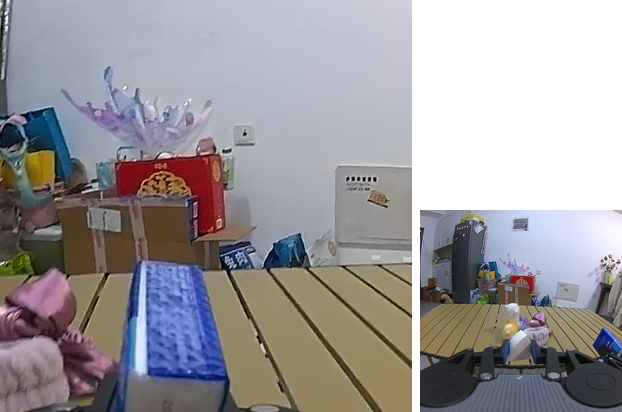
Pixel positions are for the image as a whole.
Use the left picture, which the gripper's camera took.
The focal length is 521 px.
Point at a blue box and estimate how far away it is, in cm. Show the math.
Position in the image: (172, 360)
Endpoints: (118, 390), (221, 404)
Apparent size = √((221 - 118)² + (404 - 390)²) = 104 px
Actual size ≈ 2.1 cm
Distance from the camera = focal length × actual size / apparent size = 521 × 2.1 / 104 = 10.5 cm
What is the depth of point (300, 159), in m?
2.16
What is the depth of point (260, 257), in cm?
229.4
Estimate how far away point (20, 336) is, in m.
0.39
